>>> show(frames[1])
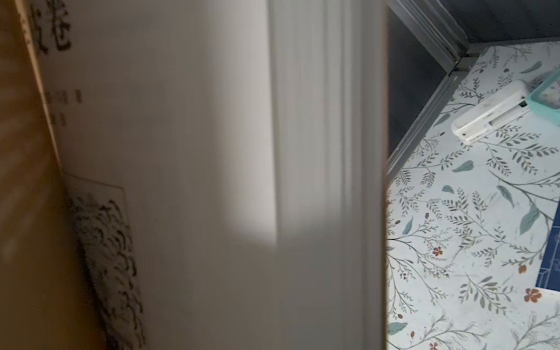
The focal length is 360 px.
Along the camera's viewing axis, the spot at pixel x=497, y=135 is 59.1 cm out.
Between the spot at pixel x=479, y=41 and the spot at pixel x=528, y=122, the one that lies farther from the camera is the spot at pixel x=479, y=41.
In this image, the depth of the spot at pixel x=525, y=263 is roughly 47.0 cm.
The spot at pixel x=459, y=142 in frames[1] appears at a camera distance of 63.9 cm.
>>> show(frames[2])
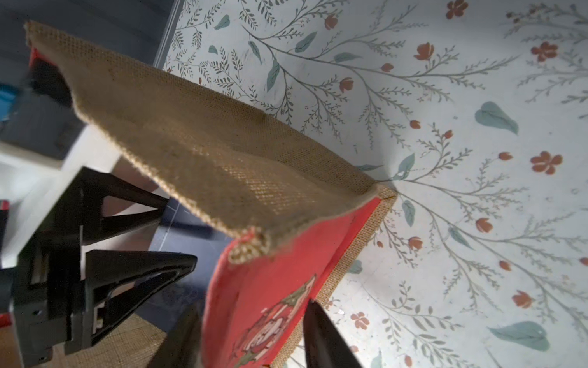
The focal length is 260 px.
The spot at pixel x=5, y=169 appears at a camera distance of 11.0 cm.
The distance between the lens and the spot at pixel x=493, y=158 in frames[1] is 57.8 cm.
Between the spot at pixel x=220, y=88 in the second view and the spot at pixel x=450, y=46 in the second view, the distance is 28.0 cm.
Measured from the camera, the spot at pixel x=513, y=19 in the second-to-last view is 65.1 cm away.
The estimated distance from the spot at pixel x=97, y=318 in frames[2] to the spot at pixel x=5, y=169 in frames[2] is 9.2 cm.
